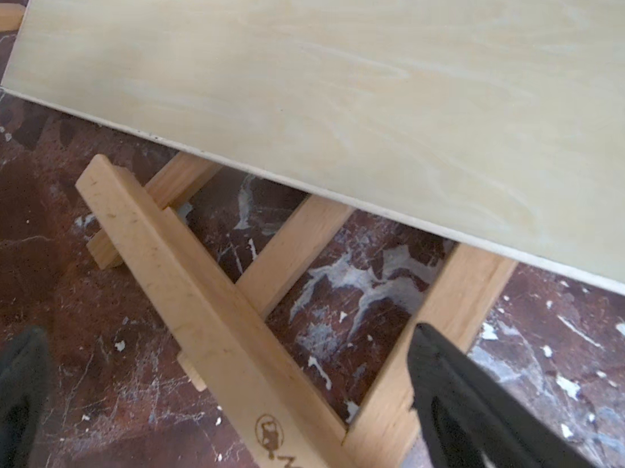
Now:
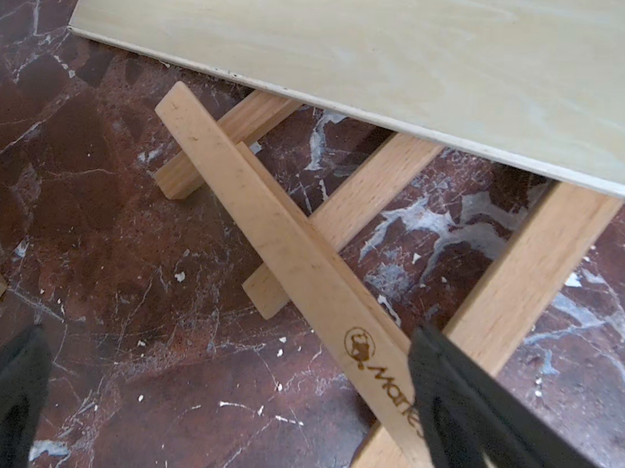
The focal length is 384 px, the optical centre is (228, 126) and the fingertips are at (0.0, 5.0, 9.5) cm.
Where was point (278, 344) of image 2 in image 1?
[216, 413]
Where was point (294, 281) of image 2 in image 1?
[208, 366]
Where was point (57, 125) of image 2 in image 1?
out of view
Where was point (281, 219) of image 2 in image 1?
[194, 300]
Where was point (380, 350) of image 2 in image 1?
[288, 437]
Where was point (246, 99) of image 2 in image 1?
[173, 159]
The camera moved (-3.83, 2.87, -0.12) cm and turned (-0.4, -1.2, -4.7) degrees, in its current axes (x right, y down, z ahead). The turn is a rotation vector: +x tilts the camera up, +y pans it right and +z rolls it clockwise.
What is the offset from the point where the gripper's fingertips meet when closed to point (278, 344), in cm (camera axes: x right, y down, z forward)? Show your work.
In image 1: (216, 413)
Lens distortion: small
Without the rotation = (216, 413) rotated by (0.4, 1.2, 4.7) degrees = (201, 407)
Disparity in x = 201 - 278 = -77 px
Pixels from centre = 201 - 228 = -27 px
Depth = (focal length * move right - pixels from centre * move ahead) / disparity = (384 * (-3.83) - (-27) * (-0.12)) / (-77) = (-1470.72 - 3.24) / (-77) = -1473.96 / (-77) = 19.1 cm
Right of the camera: about 2.5 cm
Down from the camera: about 10.2 cm
Offset = (right, down, depth) - fingertips = (2.5, 10.2, 19.1) - (0.0, 5.0, 9.5) = (2.5, 5.2, 9.6) cm
If I closed now, would that point be between the fingertips? no
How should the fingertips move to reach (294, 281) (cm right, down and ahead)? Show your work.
In image 1: (208, 366)
Lens distortion: small
Without the rotation = (208, 366) rotated by (0.4, 1.2, 4.7) degrees = (197, 360)
Disparity in x = 197 - 294 = -97 px
Pixels from centre = 197 - 228 = -31 px
Depth = (focal length * move right - pixels from centre * move ahead) / disparity = (384 * (-3.83) - (-31) * (-0.12)) / (-97) = (-1470.72 - 3.72) / (-97) = -1474.44 / (-97) = 15.2 cm
Right of the camera: about 2.6 cm
Down from the camera: about 5.8 cm
Offset = (right, down, depth) - fingertips = (2.6, 5.8, 15.2) - (0.0, 5.0, 9.5) = (2.6, 0.8, 5.7) cm
If I closed now, would that point be between the fingertips? no
